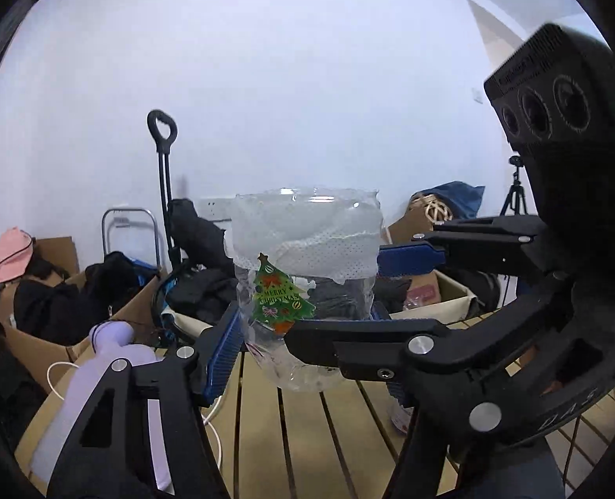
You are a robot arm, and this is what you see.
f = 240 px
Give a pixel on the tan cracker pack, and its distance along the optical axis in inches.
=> I can't find the tan cracker pack in this picture.
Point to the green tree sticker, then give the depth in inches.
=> (x=282, y=298), 3.4 in
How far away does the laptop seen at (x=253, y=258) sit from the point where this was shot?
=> I can't find the laptop in this picture.
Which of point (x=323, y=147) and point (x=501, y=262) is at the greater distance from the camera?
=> Point (x=323, y=147) is the farther one.
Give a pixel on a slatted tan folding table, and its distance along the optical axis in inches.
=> (x=307, y=432), 9.2 in
